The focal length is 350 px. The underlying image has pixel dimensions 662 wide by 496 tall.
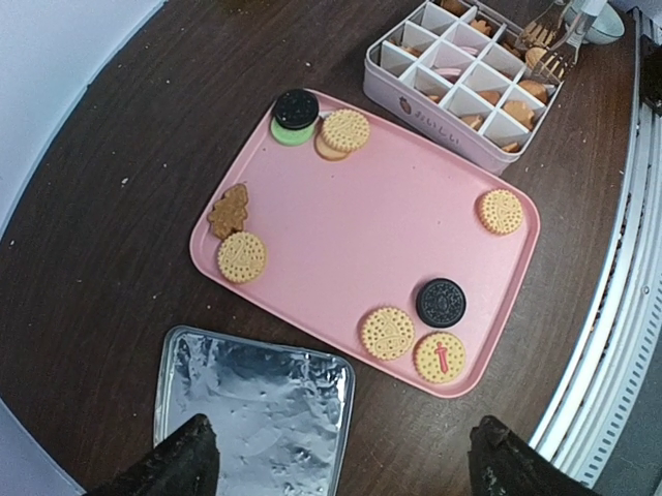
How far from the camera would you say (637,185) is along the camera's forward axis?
1.113 ft

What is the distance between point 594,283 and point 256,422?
38.6cm

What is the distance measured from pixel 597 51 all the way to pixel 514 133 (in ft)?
1.034

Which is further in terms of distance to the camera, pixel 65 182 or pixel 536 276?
pixel 65 182

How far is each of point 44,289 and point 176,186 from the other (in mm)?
222

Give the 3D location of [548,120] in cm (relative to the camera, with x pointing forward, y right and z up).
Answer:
(35.2, 25.5, 16.9)

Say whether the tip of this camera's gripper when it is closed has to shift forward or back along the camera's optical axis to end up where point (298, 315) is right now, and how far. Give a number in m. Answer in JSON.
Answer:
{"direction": "forward", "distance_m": 0.221}

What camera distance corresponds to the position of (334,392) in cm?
30.3

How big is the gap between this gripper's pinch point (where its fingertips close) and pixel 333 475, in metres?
0.250

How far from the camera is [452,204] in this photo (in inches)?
13.04

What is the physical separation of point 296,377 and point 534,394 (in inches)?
9.49

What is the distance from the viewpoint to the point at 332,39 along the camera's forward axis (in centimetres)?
37.1

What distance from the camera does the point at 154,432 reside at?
0.294m

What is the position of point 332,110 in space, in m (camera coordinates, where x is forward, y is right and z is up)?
(0.346, -0.008, 0.157)

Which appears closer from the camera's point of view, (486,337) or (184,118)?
(486,337)

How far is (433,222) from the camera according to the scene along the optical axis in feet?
1.076

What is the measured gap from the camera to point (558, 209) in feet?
1.094

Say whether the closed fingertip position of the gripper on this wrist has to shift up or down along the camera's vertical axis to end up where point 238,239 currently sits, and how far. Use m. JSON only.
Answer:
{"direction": "up", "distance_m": 0.071}

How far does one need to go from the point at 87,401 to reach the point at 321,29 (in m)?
0.526

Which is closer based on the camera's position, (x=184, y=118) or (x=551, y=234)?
(x=551, y=234)

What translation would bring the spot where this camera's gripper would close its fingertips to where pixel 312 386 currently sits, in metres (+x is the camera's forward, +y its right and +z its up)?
(0.211, -0.026, -0.065)

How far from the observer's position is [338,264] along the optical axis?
0.322 m

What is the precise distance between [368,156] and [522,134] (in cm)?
15.9

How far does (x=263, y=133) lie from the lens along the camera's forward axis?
34.2cm

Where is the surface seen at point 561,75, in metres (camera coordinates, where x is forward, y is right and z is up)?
(0.297, 0.244, 0.202)
